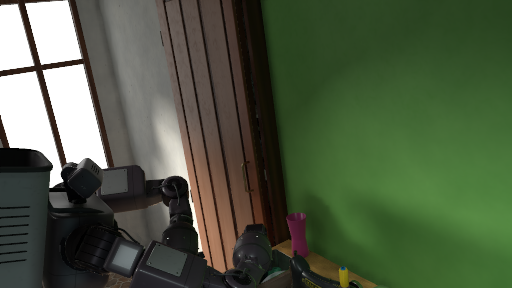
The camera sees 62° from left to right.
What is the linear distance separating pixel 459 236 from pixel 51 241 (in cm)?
112.0

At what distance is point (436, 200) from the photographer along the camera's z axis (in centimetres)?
121.8

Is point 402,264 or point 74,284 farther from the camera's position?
point 402,264

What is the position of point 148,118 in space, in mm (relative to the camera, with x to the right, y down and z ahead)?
(-732, -174, 2908)

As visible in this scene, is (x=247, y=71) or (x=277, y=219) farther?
(x=277, y=219)

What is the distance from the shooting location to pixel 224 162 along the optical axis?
2043 millimetres

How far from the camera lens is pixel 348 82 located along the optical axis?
138.4 cm

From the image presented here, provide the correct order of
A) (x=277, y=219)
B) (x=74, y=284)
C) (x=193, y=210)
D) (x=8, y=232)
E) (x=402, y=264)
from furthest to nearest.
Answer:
(x=193, y=210), (x=277, y=219), (x=402, y=264), (x=74, y=284), (x=8, y=232)

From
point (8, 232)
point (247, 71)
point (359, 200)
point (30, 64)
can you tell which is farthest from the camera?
point (30, 64)

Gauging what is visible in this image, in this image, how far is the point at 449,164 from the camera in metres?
1.154

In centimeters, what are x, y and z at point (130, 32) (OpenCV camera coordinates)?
(-81.3, -72.2, 276.6)

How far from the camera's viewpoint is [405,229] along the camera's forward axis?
4.406 ft

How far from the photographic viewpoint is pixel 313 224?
1.748 m

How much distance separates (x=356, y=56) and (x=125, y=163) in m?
2.565

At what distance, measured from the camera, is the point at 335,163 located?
1.538 meters

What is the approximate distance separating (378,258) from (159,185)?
81.3 cm

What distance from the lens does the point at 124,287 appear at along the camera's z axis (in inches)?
122.61

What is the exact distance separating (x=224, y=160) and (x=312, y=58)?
0.750m

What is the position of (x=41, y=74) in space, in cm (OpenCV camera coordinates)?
(-151.9, -49.2, 302.4)

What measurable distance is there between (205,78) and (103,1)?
5.163 feet

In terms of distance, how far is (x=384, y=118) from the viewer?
4.260ft

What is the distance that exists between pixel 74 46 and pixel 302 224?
93.92 inches

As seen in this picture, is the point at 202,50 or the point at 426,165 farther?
the point at 202,50
